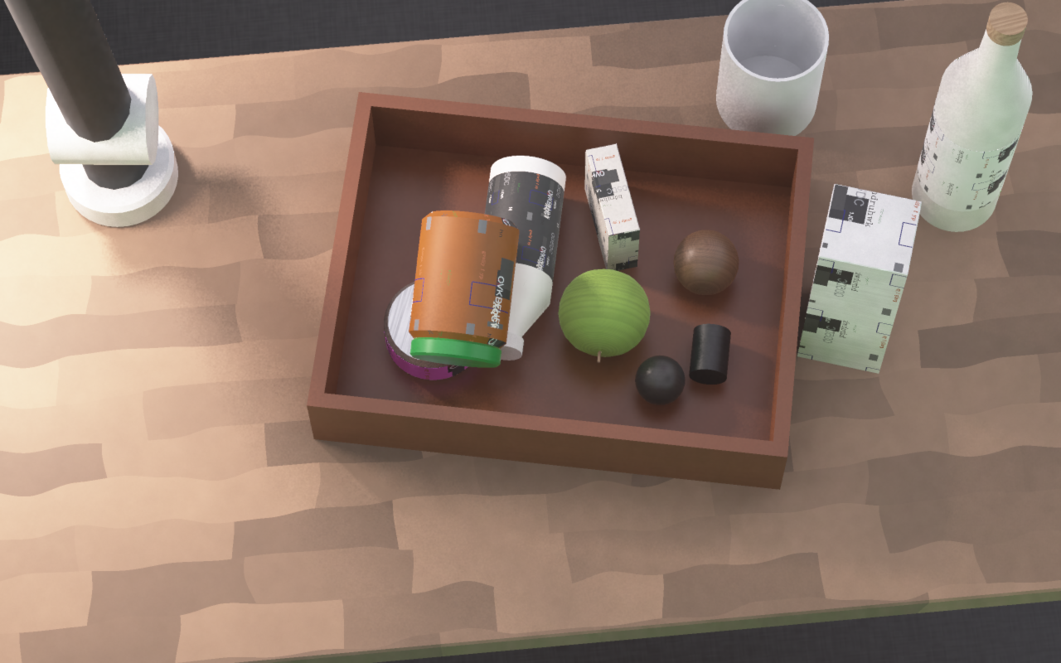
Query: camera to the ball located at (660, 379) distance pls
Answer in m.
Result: Maybe 2.22 m.
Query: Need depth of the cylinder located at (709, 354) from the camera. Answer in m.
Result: Maybe 2.24 m.
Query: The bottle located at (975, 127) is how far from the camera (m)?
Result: It's about 2.16 m away.
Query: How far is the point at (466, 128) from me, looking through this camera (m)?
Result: Estimated at 2.31 m.
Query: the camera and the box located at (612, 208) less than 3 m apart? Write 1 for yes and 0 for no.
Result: 1
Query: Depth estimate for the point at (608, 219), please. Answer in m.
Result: Around 2.25 m.
